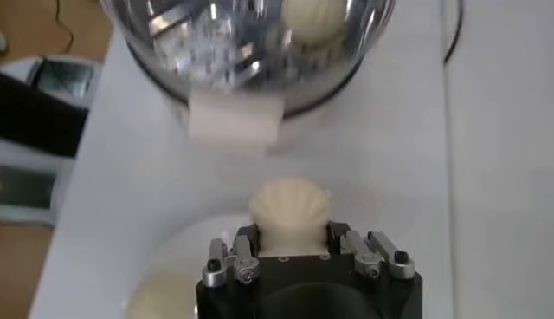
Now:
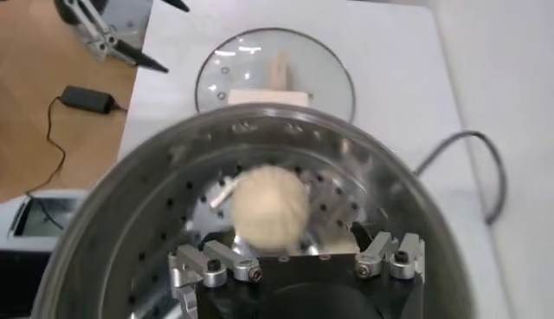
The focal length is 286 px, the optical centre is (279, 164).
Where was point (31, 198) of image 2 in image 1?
[44, 59]
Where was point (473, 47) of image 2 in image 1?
out of view
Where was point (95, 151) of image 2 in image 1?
[103, 39]
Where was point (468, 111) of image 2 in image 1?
out of view
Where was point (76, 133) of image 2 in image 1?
[84, 19]
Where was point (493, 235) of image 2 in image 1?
[448, 70]
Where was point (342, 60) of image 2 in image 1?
out of view
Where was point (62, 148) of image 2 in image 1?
[71, 32]
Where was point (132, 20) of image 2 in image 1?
out of view
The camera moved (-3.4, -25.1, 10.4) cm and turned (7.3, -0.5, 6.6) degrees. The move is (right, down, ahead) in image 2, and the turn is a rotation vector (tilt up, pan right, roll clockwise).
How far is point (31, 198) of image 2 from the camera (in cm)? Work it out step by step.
Same point in image 1: (44, 59)
Lens distortion: small
Corrected for the turn = (44, 59) rotated by (-7.3, 0.5, -6.6) degrees = (47, 125)
Shift in y = 125 − 198 = -73 px
Pixels from centre = 125 − 164 = -39 px
Depth = (focal length × move down − pixels from centre × move ahead) / shift = (286 × (-25.1) − (-39) × 10.4) / (-73) = (-7178.6 − (-405.6)) / (-73) = -6773 / (-73) = 92.8 cm
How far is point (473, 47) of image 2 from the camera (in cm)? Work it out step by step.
Same point in image 1: out of view, so can't triangulate
Estimated depth ≈ 48.7 cm
